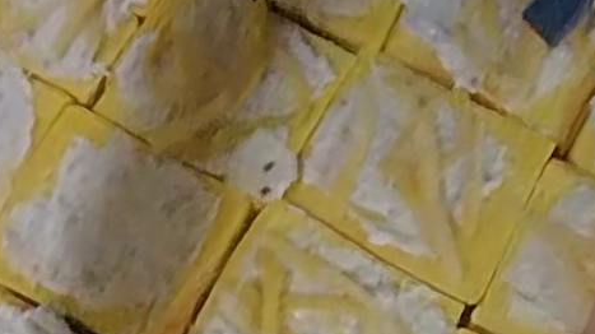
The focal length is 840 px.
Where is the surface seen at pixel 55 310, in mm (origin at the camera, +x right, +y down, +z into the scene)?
(-108, 64, 378)

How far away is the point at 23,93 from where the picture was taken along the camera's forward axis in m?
0.411

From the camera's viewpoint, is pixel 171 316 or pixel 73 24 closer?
pixel 171 316

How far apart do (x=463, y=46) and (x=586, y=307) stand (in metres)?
0.138

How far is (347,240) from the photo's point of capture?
385mm

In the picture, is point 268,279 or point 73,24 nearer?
point 268,279

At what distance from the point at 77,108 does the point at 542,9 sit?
21.9 cm

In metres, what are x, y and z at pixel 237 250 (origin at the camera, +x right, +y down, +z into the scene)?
(-0.027, 0.038, 0.386)

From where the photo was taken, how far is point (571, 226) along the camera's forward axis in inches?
15.15

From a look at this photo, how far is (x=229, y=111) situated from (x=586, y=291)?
0.602 ft

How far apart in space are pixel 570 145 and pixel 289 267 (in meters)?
0.147

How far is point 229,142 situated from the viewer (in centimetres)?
39.6

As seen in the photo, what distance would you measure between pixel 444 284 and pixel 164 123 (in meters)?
0.150

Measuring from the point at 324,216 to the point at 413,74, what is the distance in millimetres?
82

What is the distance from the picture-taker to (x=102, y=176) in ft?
1.298

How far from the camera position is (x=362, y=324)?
1.213 ft

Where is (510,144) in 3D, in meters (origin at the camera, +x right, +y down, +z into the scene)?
(0.101, -0.011, 0.396)

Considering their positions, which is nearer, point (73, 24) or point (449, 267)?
point (449, 267)

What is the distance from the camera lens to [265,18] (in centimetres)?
41.4

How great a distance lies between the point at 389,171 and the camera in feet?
1.291

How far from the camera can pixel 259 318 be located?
1.218ft
